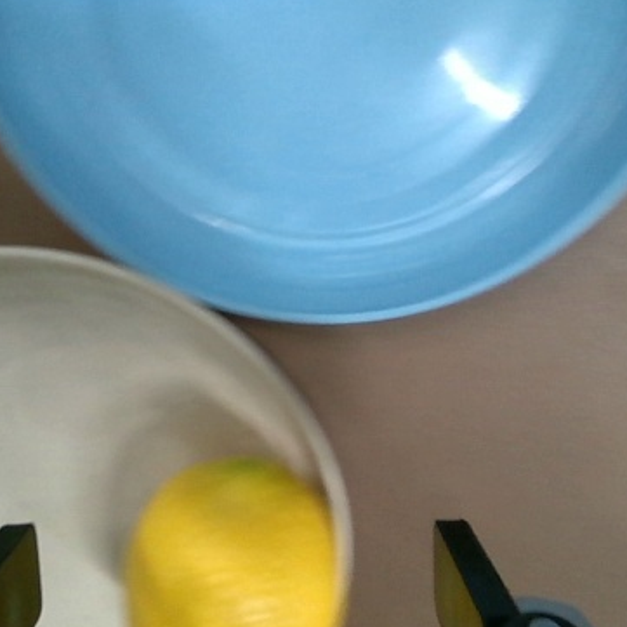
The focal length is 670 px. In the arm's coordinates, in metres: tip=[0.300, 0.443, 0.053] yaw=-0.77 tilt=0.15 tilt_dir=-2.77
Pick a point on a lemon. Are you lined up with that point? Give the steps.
Lemon: pixel (237, 575)
Where the gripper would land: (245, 494)
Error right in the image ≈ -0.001 m
Error up in the image ≈ -0.015 m
Image right, in the arm's axes = (cos(yaw), sin(yaw)) = (cos(-0.77), sin(-0.77)) = (0.718, -0.696)
Image up, in the arm's axes = (-sin(yaw), cos(yaw)) = (0.696, 0.718)
Move = error right * image right + error up * image up = -0.001 * (0.718, -0.696) + (-0.015) * (0.696, 0.718) = (-0.011, -0.010) m
Target = tip + move = (0.300, 0.443) + (-0.011, -0.010) = (0.289, 0.433) m
Length of the move = sqrt((-0.011)^2 + (-0.010)^2) = 0.015 m
Lined up (within 0.02 m)? 0.015 < 0.02, so yes
